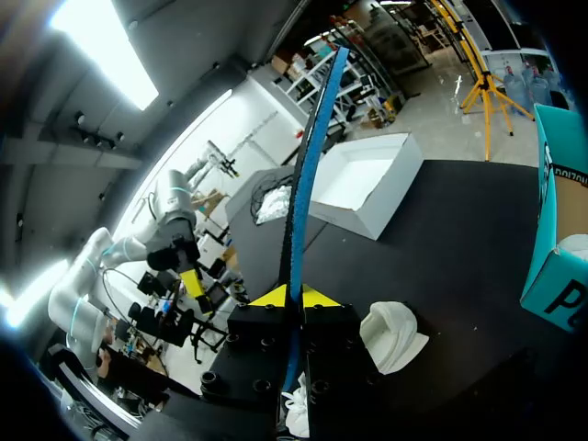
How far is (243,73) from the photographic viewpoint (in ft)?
12.812

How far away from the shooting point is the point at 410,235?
0.357m

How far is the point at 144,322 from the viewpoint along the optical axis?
1.627 m

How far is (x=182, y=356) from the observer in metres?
2.194

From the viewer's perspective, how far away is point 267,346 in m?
0.065

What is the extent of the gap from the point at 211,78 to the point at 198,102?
725mm

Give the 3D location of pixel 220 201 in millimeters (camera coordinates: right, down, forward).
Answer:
(-1687, -337, 4129)

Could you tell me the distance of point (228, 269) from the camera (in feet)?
7.495

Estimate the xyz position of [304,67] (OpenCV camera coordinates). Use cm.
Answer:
(18.9, -310.3, 318.0)

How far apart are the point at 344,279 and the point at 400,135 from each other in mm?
407

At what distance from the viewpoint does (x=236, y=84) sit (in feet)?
12.951

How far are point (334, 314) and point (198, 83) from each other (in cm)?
537.9

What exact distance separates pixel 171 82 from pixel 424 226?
4751 millimetres

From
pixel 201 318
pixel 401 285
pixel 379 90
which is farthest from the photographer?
pixel 379 90

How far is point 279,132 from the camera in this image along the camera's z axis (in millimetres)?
4873

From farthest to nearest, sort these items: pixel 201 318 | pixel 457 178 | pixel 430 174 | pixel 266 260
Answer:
pixel 201 318, pixel 266 260, pixel 430 174, pixel 457 178

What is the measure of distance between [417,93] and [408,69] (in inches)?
86.29

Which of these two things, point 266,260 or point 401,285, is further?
point 266,260

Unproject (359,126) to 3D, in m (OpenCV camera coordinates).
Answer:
(1.253, -1.765, 3.370)

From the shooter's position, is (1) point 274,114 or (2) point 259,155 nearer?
(1) point 274,114

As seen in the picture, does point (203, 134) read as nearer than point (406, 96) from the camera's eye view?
No

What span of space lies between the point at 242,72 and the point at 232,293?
16.516ft

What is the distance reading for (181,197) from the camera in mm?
385
